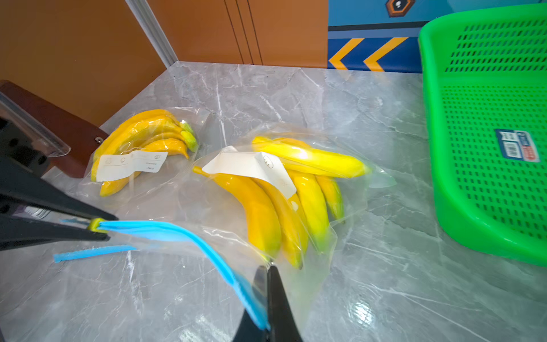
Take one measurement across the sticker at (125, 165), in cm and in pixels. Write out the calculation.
Physical span ≈ 13.6 cm
Edge pixels: (97, 169), (164, 160)
Apparent span = √((164 - 97)² + (169 - 160)²) = 68 px
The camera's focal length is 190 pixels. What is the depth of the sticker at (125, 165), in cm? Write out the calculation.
Depth = focal length × physical span / apparent span = 190 × 13.6 / 68 = 38.0 cm
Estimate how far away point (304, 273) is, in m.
0.241
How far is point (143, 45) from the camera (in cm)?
68.5
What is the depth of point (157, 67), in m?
0.739
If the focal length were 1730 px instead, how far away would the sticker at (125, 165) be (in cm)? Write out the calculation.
Depth = focal length × physical span / apparent span = 1730 × 13.6 / 68 = 346.0 cm
